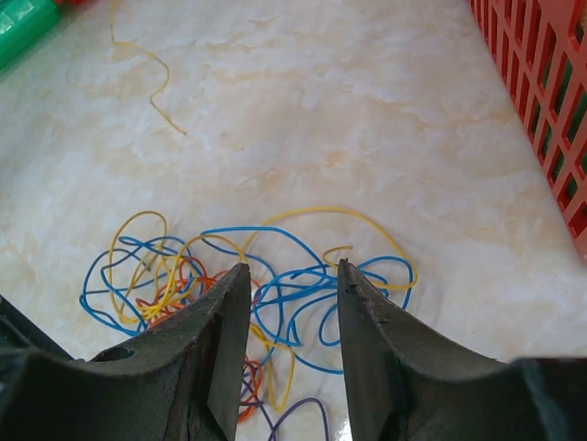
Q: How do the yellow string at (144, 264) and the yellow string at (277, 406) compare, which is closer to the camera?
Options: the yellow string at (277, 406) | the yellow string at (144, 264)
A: the yellow string at (277, 406)
